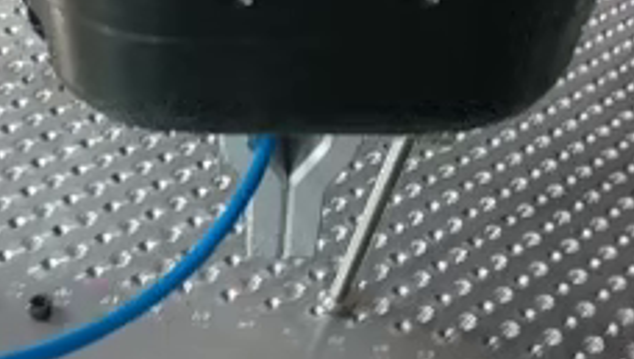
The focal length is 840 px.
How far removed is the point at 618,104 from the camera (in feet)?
1.823

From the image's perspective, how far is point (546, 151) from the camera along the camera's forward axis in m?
0.504

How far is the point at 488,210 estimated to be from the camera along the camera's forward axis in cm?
45.6

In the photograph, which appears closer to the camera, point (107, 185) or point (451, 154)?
point (107, 185)

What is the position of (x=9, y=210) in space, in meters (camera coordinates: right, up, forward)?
(-0.141, -0.014, 0.377)

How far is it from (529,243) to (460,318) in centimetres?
7.4

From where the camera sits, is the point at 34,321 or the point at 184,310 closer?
the point at 34,321

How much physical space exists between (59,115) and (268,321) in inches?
6.27

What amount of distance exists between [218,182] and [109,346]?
0.114m

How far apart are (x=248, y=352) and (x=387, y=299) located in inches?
2.95

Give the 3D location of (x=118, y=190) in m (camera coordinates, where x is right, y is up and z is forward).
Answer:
(-0.096, -0.005, 0.401)

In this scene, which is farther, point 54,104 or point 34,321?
point 54,104

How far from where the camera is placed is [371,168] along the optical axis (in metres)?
0.458

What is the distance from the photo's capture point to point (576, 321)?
41.5 centimetres

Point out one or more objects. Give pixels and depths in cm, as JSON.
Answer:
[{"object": "post", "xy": [368, 224], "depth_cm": 35.1}]

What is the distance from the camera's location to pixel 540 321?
0.409 meters

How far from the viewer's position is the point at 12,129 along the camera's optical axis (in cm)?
41.5

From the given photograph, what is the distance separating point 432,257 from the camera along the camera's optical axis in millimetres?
422
